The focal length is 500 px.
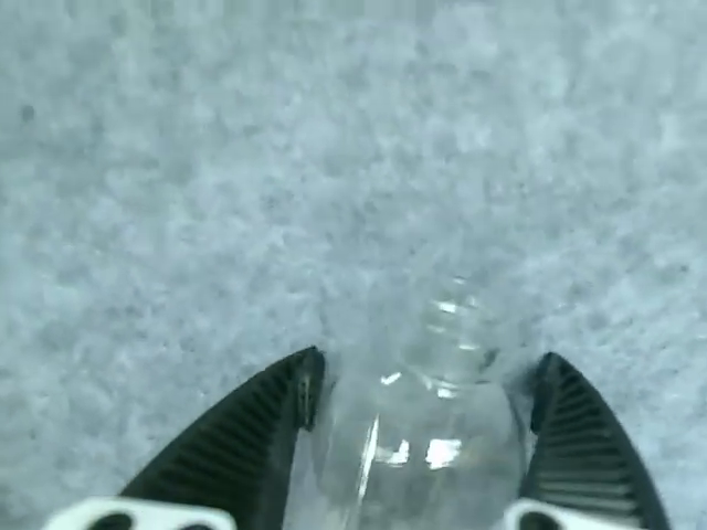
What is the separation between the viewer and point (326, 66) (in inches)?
3.57

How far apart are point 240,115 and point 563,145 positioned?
0.062 metres

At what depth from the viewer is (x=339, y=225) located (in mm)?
103

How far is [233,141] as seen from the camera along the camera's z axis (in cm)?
9.6

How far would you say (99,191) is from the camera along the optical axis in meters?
0.101

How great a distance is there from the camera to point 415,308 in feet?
0.360

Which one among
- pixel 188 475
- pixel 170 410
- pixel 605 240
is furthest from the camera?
pixel 170 410

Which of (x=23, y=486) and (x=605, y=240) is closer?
(x=605, y=240)

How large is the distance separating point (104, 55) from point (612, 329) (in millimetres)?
117

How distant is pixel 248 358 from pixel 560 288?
0.236 ft

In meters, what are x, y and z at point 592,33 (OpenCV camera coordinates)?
(0.040, -0.041, 0.088)

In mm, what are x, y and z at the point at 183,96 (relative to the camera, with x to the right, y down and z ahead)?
(-34, -32, 93)

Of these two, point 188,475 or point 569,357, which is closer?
point 188,475

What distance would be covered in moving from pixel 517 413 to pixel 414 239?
0.048 metres

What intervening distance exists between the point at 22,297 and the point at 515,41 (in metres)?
0.115

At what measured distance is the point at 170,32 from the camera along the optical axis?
3.51 inches

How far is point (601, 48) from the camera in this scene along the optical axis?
88 millimetres

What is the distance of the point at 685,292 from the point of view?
10.7cm

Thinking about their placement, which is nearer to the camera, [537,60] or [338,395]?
[537,60]

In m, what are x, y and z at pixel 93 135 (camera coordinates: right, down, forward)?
(-0.053, -0.025, 0.097)

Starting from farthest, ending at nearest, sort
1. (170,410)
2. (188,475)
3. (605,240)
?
(170,410) > (605,240) > (188,475)

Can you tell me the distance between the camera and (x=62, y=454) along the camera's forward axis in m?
0.130

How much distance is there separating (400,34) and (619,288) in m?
0.069
